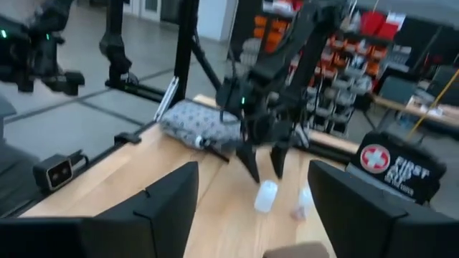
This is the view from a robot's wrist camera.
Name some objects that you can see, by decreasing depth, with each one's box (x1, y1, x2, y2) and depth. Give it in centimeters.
orange storage bin: [255, 16, 267, 27], 250.6 cm
gray storage bin: [310, 115, 329, 132], 234.2 cm
gray storage bin: [330, 122, 348, 138], 229.4 cm
gray storage bin: [316, 100, 334, 117], 224.0 cm
gray storage bin: [336, 90, 356, 106], 206.7 cm
gray storage bin: [331, 74, 354, 90], 202.5 cm
orange storage bin: [333, 53, 349, 67], 199.0 cm
gray storage bin: [349, 76, 372, 95], 197.6 cm
orange storage bin: [366, 62, 379, 76], 194.5 cm
orange storage bin: [344, 39, 359, 52], 191.5 cm
orange storage bin: [371, 46, 387, 59], 188.9 cm
gray patterned pouch: [160, 100, 241, 153], 59.5 cm
black first aid kit: [349, 132, 446, 204], 53.7 cm
white bottle: [292, 185, 314, 220], 50.0 cm
brown object: [21, 125, 359, 258], 41.4 cm
black camera: [33, 155, 74, 193], 38.1 cm

